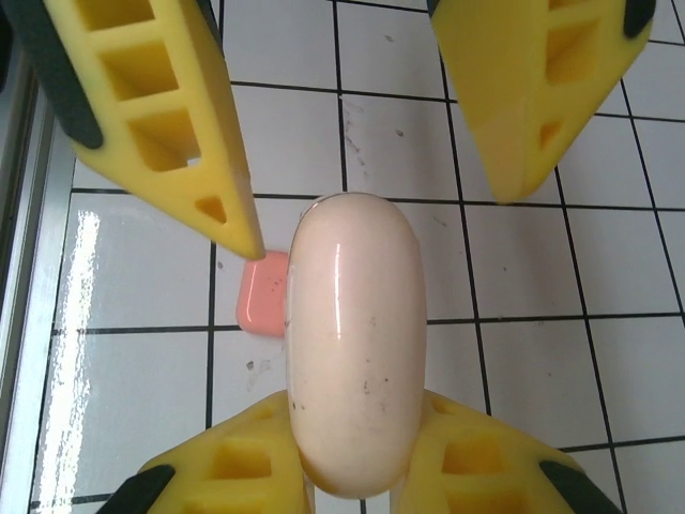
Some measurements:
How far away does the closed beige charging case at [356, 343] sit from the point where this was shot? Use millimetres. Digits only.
60
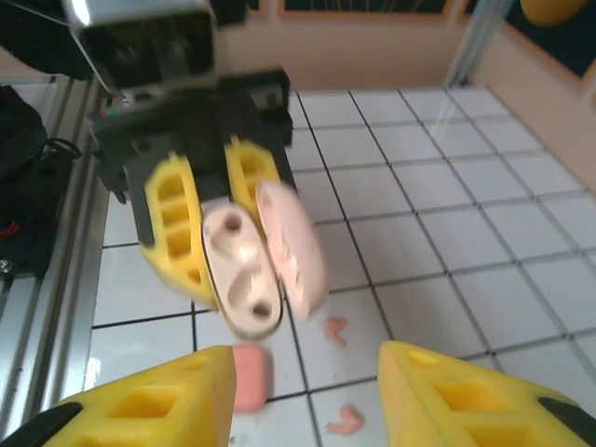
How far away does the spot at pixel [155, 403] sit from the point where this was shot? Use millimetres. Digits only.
71
